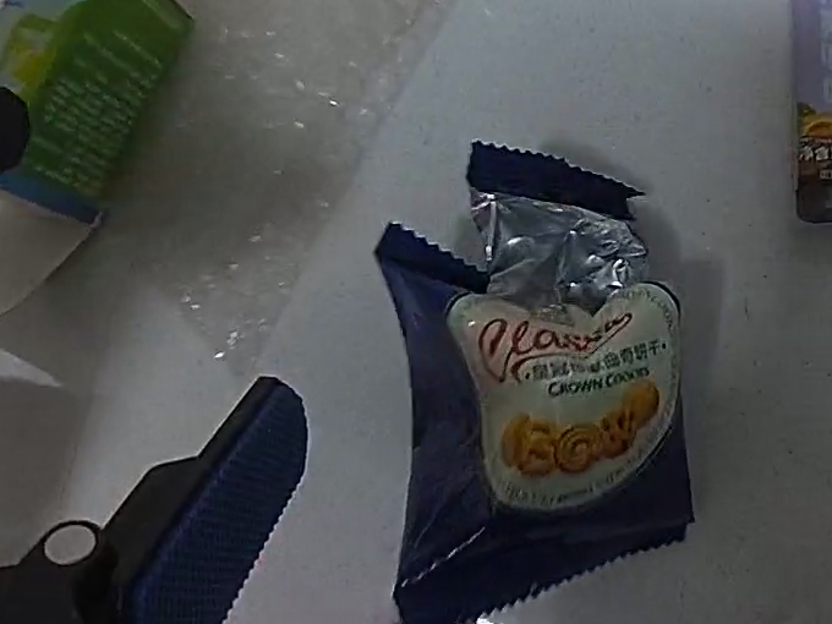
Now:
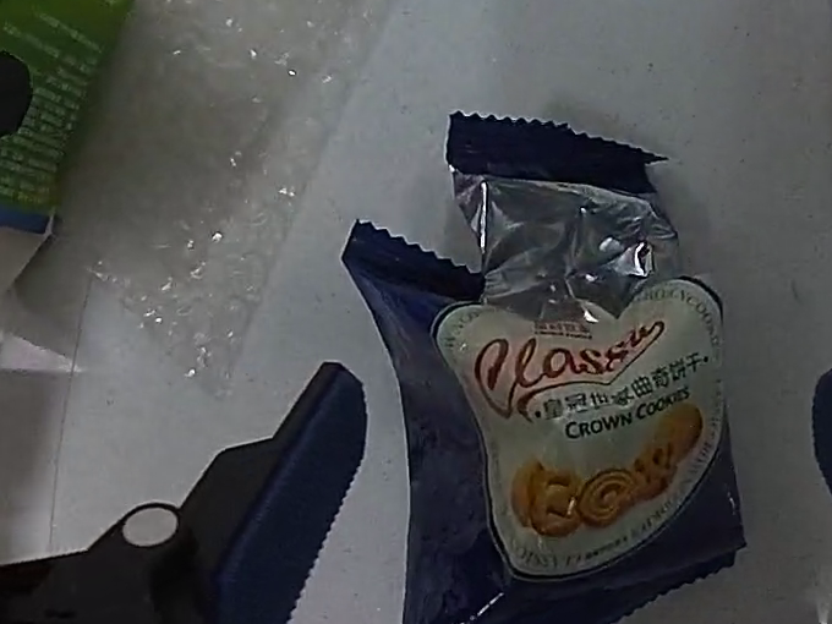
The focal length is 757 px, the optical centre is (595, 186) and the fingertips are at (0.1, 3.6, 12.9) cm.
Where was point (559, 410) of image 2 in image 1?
[544, 373]
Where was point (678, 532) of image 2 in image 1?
[636, 492]
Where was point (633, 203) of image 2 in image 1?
[615, 226]
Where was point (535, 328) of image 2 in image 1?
[528, 314]
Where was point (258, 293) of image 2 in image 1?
[290, 286]
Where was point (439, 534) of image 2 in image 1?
[437, 483]
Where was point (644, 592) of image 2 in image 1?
[605, 550]
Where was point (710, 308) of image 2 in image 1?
[669, 306]
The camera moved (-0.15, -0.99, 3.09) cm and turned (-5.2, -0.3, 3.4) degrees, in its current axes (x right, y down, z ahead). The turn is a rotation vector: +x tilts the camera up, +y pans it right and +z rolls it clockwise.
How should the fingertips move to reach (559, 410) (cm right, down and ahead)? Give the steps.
Same point in image 1: (544, 373)
Lens distortion: small
Corrected for the turn = (544, 373) rotated by (5.2, 0.3, -3.4) degrees = (558, 304)
Disparity in y = 304 − 410 = -106 px
Pixels from centre = 304 − 186 = 118 px
Depth = (focal length × move down − pixels from centre × move ahead) ÷ disparity = (757 × (-0.99) − 118 × 3.09) ÷ (-106) = (-749.43 − 364.62) ÷ (-106) = -1114.05 ÷ (-106) = 10.5 cm
Right of the camera = (x − centre x) × depth ÷ focal length = (559 − 595) × 10.5 ÷ 757 = -0.5 cm
Down from the camera = (y − centre y) × depth ÷ focal length = (410 − 186) × 10.5 ÷ 757 = 3.1 cm
Offset = (right, down, depth) − fingertips = (-0.5, 3.1, 10.5) − (0.1, 3.6, 12.9) = (-0.6, -0.5, -2.4) cm
Is that point where the fingertips would close? maybe
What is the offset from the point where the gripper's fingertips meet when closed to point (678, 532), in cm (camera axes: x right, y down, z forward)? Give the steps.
Same point in image 1: (636, 492)
Lens distortion: large, but it has little effect on this depth
Corrected for the turn = (636, 492) rotated by (5.2, 0.3, -3.4) degrees = (654, 412)
Disparity in y = 412 − 532 = -120 px
Pixels from centre = 412 − 186 = 226 px
Depth = (focal length × move down − pixels from centre × move ahead) ÷ disparity = (757 × (-0.99) − 226 × 3.09) ÷ (-120) = (-749.43 − 698.34) ÷ (-120) = -1447.77 ÷ (-120) = 12.1 cm
Right of the camera ≈ 1.4 cm
Down from the camera ≈ 6.0 cm
Offset = (right, down, depth) − fingertips = (1.4, 6.0, 12.1) − (0.1, 3.6, 12.9) = (1.3, 2.4, -0.8) cm
Is that point where the fingertips would close? no
